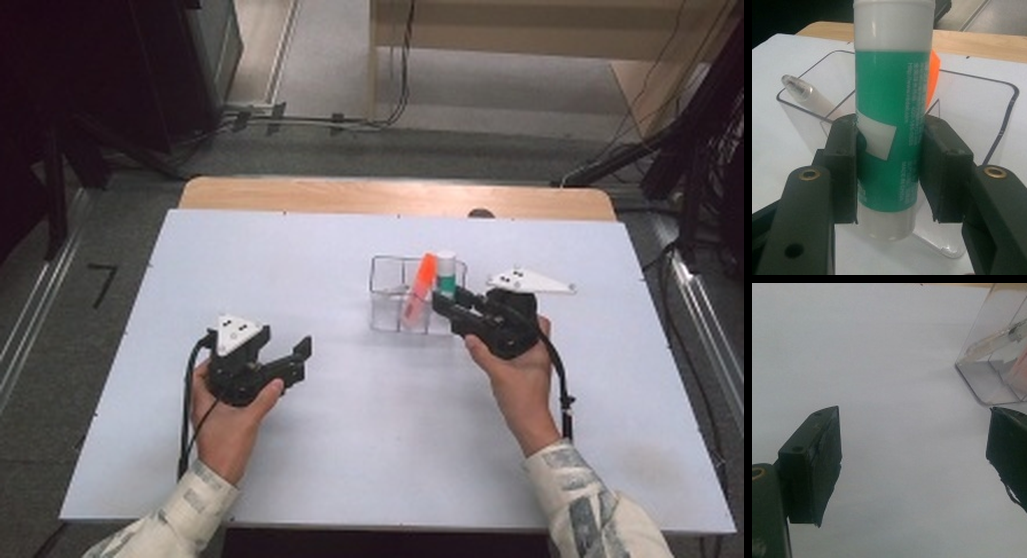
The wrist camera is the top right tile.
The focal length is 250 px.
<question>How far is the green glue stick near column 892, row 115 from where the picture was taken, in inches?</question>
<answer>around 2.9 inches</answer>
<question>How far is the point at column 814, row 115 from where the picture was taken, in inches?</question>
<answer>around 5.3 inches</answer>
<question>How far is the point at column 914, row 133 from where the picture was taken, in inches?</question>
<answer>around 3.1 inches</answer>
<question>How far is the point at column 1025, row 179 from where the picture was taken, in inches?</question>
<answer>around 7.9 inches</answer>
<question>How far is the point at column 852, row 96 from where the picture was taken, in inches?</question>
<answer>around 6.1 inches</answer>
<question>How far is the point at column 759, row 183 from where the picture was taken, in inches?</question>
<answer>around 9.3 inches</answer>
